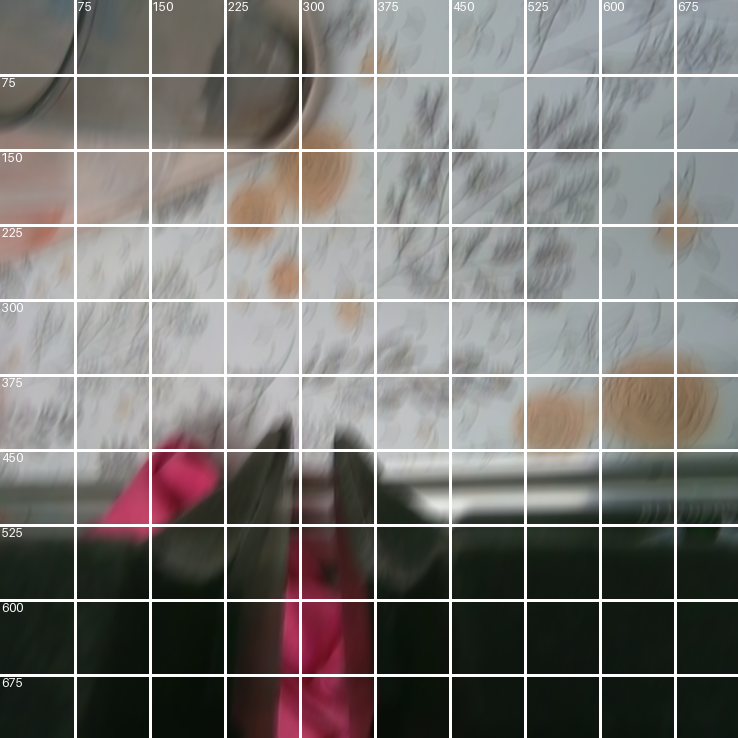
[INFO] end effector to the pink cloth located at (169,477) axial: 0.076m
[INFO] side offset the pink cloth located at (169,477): 0.075m to the left
